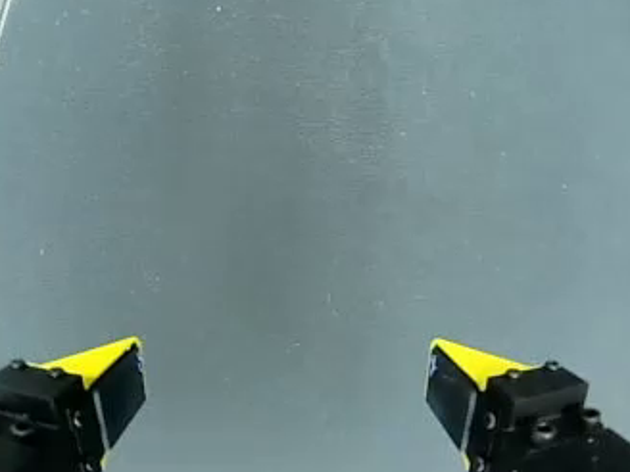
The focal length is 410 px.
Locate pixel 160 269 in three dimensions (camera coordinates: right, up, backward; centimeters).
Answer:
(-9.3, -2.2, -23.2)

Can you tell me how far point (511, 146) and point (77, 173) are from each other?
291 mm

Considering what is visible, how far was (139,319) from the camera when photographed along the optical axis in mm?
233

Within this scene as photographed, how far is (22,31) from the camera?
0.647 ft

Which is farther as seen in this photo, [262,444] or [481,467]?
[262,444]

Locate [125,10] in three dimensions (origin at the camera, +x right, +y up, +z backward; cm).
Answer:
(-12.1, 14.4, -20.9)

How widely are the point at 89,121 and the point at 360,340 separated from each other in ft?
0.73

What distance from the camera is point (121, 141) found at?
219 millimetres

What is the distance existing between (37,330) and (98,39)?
201 mm

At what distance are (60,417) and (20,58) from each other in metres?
0.26

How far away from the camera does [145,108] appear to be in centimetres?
21.9

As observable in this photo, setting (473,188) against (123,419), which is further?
(473,188)

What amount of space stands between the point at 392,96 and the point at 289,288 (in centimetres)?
13.6

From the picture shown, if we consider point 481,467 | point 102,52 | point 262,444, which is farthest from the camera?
point 262,444

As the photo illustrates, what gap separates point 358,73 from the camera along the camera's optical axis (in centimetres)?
23.6

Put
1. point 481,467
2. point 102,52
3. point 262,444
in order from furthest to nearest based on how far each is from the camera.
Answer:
point 262,444
point 102,52
point 481,467

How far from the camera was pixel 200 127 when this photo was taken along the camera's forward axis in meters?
0.23

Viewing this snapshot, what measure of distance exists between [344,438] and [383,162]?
0.19m

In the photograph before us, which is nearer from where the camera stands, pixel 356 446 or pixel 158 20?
pixel 158 20

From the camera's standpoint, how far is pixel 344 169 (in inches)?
9.50

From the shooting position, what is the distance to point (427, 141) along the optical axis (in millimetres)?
247

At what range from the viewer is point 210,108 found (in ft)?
0.74

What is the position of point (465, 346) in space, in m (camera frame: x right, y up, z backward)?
(0.108, -0.081, -0.269)
